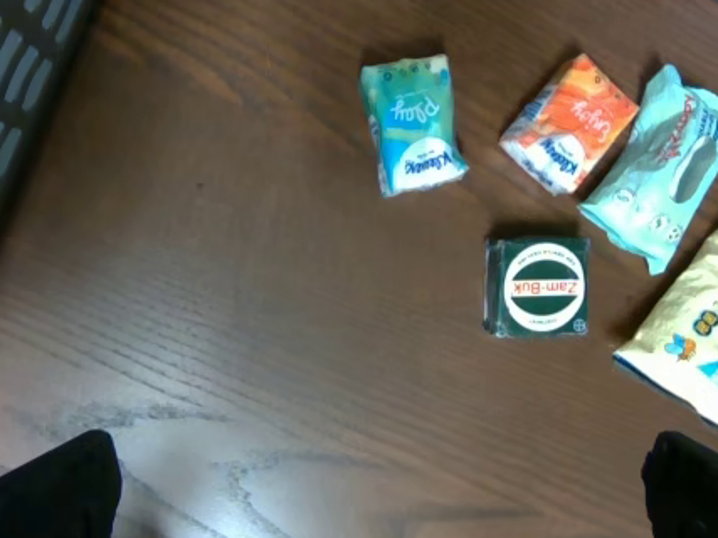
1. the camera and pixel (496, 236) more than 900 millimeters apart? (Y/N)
N
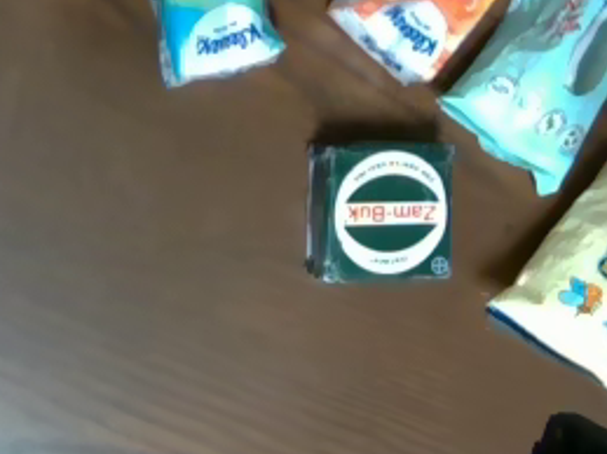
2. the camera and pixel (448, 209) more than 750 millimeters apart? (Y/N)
N
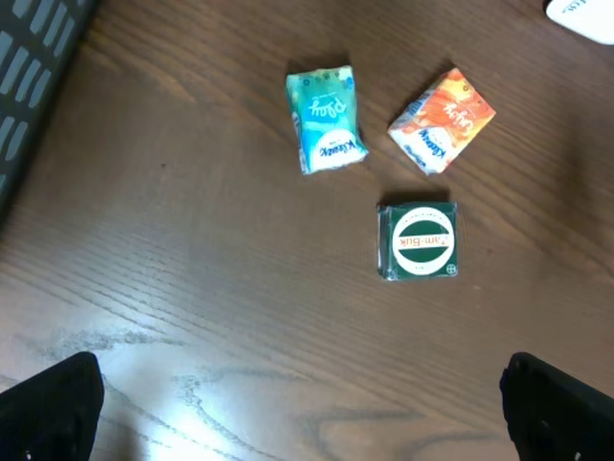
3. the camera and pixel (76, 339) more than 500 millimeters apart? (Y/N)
N
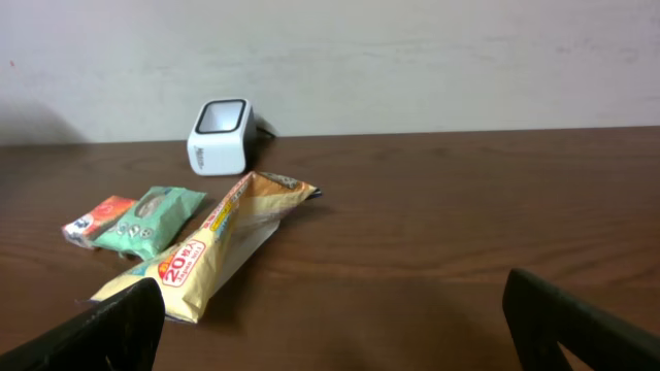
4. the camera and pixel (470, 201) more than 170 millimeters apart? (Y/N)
Y
